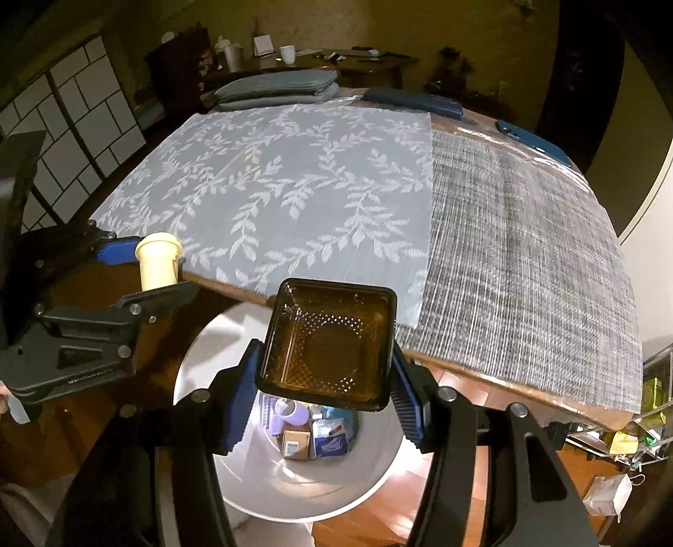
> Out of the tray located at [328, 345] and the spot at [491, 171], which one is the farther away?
the spot at [491, 171]
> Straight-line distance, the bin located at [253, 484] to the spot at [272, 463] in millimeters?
about 90 mm
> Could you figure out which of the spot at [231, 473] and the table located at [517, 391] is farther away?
the spot at [231, 473]
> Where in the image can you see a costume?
not in frame
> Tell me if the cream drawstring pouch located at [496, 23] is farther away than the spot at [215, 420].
no cream drawstring pouch in this image
